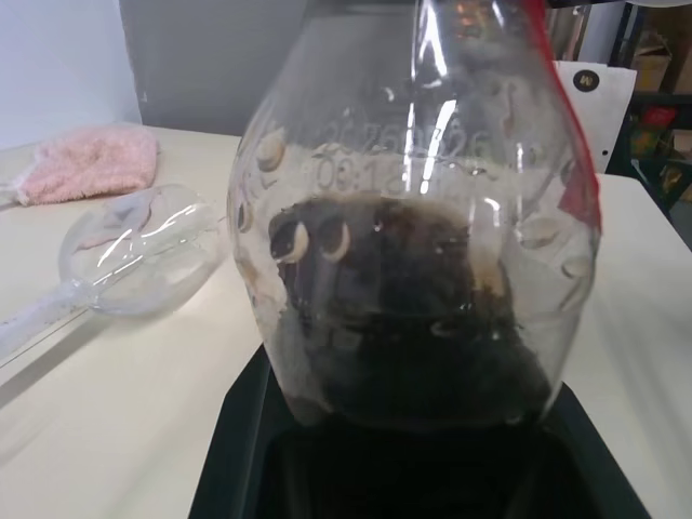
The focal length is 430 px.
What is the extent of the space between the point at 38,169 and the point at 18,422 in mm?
382

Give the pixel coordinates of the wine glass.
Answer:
[134, 254]

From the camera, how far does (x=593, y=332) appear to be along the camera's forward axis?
0.271m

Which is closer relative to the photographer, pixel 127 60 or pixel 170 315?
pixel 170 315

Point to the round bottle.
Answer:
[416, 239]

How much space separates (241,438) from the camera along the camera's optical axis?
0.060 m

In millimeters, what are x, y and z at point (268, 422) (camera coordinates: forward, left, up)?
(62, 11, -23)

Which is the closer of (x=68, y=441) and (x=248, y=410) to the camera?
(x=248, y=410)

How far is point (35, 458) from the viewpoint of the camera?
191 mm

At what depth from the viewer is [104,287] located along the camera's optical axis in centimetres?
26.8

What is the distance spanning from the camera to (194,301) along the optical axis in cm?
29.2

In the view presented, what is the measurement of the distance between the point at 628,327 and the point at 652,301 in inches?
1.70

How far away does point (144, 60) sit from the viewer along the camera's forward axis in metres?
0.735

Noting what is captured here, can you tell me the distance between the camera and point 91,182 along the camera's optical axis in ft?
1.530

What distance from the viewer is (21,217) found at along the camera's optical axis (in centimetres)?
42.3

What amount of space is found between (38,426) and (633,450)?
286 millimetres

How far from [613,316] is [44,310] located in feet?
1.204

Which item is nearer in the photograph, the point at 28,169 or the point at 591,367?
the point at 591,367

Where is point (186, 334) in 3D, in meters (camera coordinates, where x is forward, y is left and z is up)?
(0.264, 0.096, -0.044)
